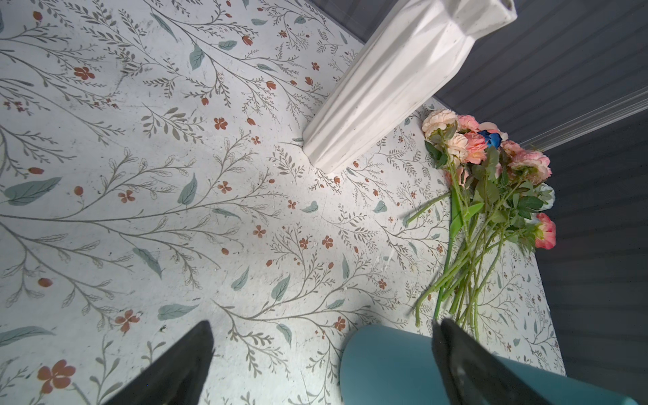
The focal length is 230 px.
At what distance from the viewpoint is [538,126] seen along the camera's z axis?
0.69 meters

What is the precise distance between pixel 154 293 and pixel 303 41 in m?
0.42

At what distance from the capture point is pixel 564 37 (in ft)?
1.61

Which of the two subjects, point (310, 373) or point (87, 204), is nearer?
point (87, 204)

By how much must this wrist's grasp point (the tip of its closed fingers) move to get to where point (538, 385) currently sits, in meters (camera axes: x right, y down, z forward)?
(0.131, 0.053, 0.044)

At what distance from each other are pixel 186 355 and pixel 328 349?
22.8cm

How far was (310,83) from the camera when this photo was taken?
385mm

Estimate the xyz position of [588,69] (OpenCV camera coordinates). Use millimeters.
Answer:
(627, -297, 538)

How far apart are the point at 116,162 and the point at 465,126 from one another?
2.076ft

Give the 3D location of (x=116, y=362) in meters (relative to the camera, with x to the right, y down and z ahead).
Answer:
(-0.166, 0.119, 0.181)

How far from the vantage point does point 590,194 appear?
2.004 ft

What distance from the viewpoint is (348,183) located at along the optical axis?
36.1 centimetres

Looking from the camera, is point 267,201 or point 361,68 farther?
point 267,201

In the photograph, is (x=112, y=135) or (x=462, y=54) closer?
(x=462, y=54)

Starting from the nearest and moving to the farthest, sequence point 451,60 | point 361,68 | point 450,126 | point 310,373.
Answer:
point 451,60
point 361,68
point 310,373
point 450,126

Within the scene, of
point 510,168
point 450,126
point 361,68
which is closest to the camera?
point 361,68

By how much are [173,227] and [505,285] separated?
636 millimetres

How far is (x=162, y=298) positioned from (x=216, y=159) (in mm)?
145

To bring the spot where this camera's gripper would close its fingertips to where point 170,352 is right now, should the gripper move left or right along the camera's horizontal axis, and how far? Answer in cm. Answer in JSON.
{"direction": "left", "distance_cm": 4.9}

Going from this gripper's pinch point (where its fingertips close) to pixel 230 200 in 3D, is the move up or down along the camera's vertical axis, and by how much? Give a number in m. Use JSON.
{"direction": "up", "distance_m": 0.053}

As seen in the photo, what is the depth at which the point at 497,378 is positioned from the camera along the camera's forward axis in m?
0.06

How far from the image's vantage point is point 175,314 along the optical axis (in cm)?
20.8

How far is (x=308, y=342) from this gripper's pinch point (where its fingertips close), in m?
0.19

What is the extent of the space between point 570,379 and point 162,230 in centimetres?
33.2

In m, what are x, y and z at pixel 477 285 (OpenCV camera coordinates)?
(0.282, 0.142, 0.418)

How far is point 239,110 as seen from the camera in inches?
11.91

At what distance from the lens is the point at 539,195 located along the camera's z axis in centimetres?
58.8
